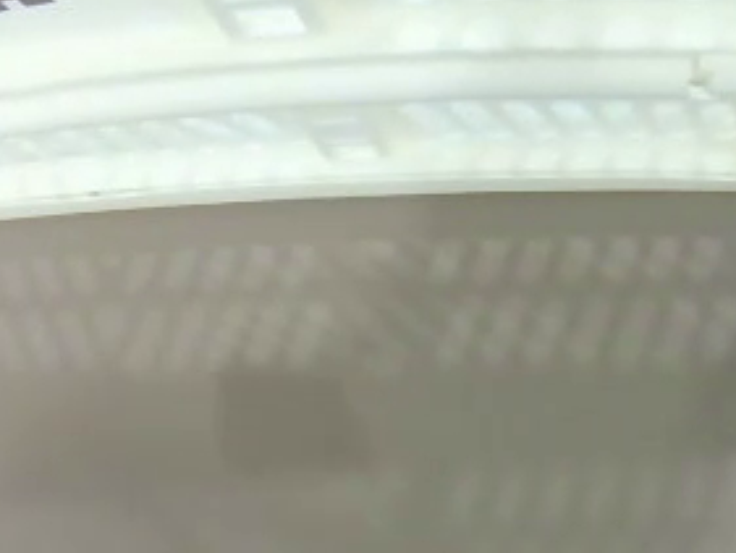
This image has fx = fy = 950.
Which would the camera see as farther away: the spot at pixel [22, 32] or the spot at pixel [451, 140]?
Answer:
the spot at pixel [451, 140]
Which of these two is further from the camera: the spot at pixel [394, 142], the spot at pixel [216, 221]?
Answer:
the spot at pixel [216, 221]
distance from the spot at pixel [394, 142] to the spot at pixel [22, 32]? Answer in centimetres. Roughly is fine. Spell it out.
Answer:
nine centimetres
